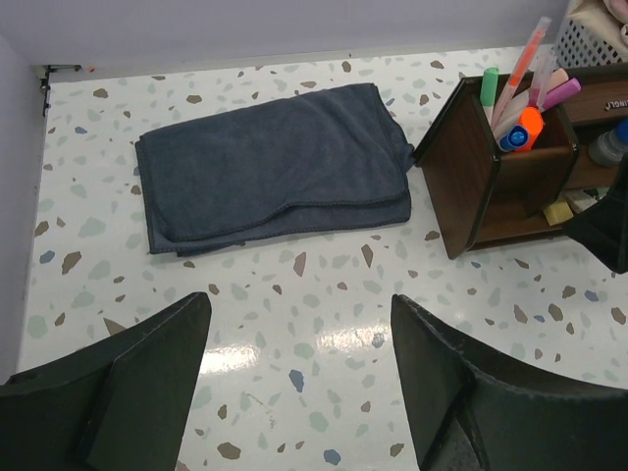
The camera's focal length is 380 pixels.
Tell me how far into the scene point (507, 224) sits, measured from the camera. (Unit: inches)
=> 15.4 inches
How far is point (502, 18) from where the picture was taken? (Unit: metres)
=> 0.548 metres
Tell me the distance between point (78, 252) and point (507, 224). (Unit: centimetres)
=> 44.9 centimetres
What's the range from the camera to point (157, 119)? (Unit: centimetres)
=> 46.9 centimetres
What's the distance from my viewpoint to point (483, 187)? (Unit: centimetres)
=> 33.3 centimetres
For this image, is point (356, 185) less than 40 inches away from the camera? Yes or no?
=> yes
